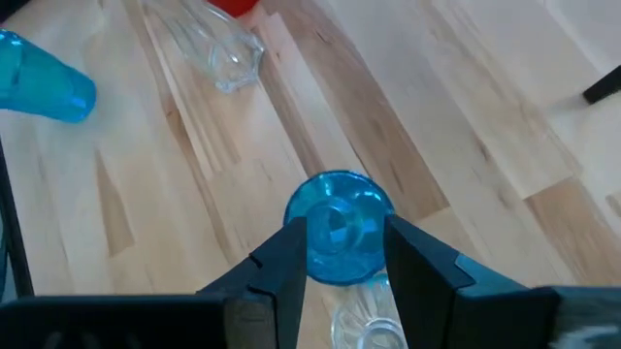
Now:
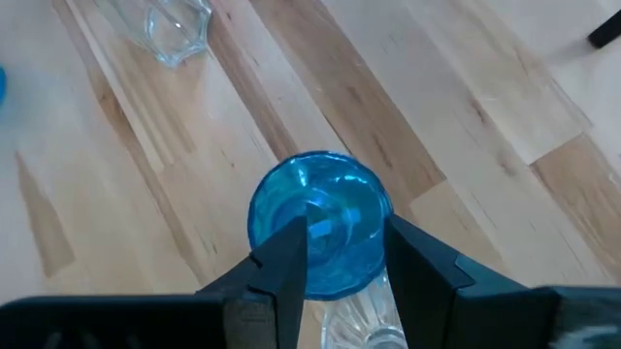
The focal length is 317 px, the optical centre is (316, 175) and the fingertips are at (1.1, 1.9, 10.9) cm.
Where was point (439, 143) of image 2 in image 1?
[446, 175]
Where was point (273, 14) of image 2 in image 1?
[314, 56]
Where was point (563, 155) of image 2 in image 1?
[555, 194]
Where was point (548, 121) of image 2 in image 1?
[543, 163]
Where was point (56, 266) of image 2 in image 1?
[118, 248]
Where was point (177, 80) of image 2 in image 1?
[230, 104]
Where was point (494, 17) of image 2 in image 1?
[501, 71]
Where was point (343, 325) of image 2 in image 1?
[349, 315]
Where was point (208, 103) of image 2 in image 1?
[254, 124]
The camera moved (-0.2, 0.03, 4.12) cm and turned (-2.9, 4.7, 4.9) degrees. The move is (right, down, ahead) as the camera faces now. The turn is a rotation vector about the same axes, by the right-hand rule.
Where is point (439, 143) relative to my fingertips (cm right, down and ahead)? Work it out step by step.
In image 1: (446, 175)
Lens distortion: small
With the camera's turn undone = (446, 175) rotated by (2.9, -4.7, -4.9) degrees = (416, 149)
Disparity in x = 416 − 439 = -23 px
Pixels from centre = 416 − 316 = 100 px
Depth = (focal length × move right − pixels from centre × move ahead) / disparity = (317 × (-0.2) − 100 × 4.12) / (-23) = (-63.4 − 412) / (-23) = -475.4 / (-23) = 20.7 cm
Right of the camera = (x − centre x) × depth / focal length = (439 − 316) × 20.7 / 317 = 8.0 cm
Down from the camera = (y − centre y) × depth / focal length = (143 − 175) × 20.7 / 317 = -2.1 cm
Offset = (right, down, depth) − fingertips = (8.0, -2.1, 20.7) − (1.1, 1.9, 10.9) = (6.9, -4.0, 9.8) cm
If I closed now, would that point be between the fingertips? no
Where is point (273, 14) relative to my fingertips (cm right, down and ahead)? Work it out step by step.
In image 1: (314, 56)
Lens distortion: small
With the camera's turn undone = (314, 56) rotated by (2.9, -4.7, -4.9) degrees = (276, 38)
Disparity in y = 38 − 14 = 24 px
Pixels from centre = 38 − 175 = -137 px
Depth = (focal length × move down − pixels from centre × move ahead) / disparity = (317 × 0.03 − (-137) × 4.12) / 24 = (9.51 − (-564.44)) / 24 = 573.95 / 24 = 23.9 cm
Right of the camera ≈ -3.3 cm
Down from the camera ≈ -12.3 cm
Offset = (right, down, depth) − fingertips = (-3.3, -12.3, 23.9) − (1.1, 1.9, 10.9) = (-4.4, -14.2, 13.0) cm
If I closed now, would that point be between the fingertips? no
